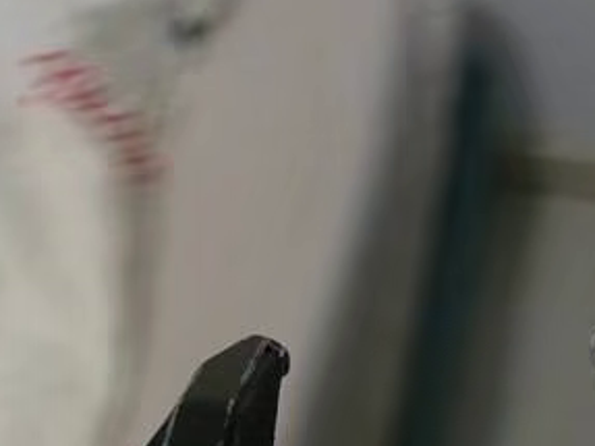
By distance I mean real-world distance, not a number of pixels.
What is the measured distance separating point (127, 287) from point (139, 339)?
0.029m

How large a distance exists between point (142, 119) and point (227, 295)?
0.399 ft

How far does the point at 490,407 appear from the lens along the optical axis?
797 millimetres

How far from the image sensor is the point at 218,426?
0.083m

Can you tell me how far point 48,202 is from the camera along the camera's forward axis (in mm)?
466

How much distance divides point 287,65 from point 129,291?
7.05 inches

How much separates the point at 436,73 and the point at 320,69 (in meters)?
0.090

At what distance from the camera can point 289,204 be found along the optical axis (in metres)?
0.487

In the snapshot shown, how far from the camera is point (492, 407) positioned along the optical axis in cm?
79.6

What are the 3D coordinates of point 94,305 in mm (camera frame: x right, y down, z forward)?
(-103, 44, 447)

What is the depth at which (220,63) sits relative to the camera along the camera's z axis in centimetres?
54.9

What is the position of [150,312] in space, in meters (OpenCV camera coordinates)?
(-0.077, 0.048, 0.457)

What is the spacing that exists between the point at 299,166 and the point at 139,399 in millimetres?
160

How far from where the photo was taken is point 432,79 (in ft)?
1.886

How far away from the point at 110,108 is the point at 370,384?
0.705 ft

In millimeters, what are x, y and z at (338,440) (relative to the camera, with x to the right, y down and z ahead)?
(22, 117, 447)

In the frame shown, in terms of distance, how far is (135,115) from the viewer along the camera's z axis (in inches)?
19.88

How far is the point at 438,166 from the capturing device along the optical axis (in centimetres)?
59.2
